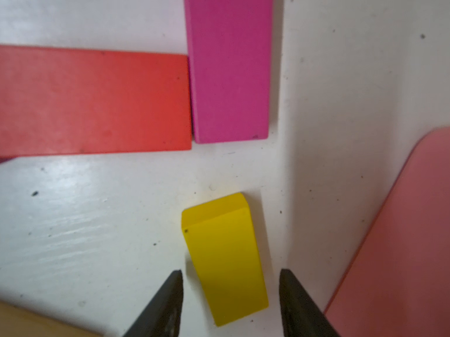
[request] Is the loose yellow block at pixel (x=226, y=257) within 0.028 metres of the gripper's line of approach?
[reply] Yes.
